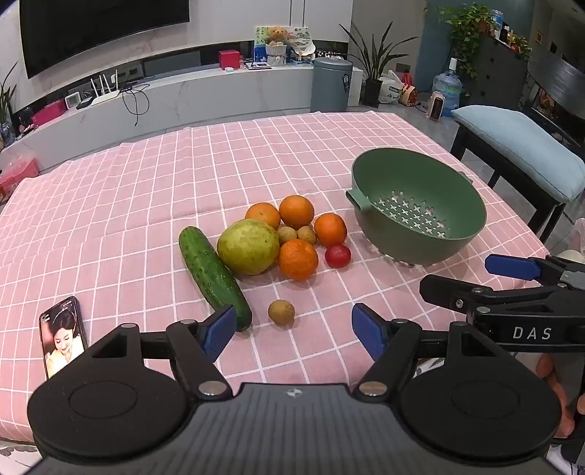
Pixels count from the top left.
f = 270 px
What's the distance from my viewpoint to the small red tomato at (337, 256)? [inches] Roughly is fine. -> roughly 13 in
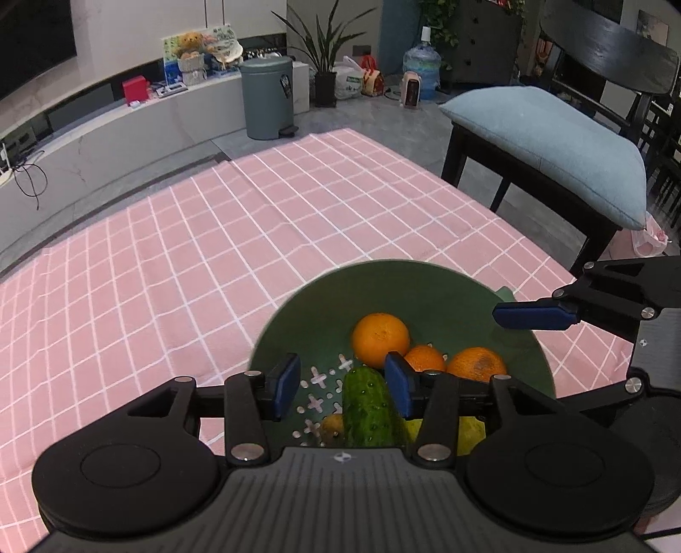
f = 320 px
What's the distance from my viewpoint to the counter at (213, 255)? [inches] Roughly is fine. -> roughly 13 in
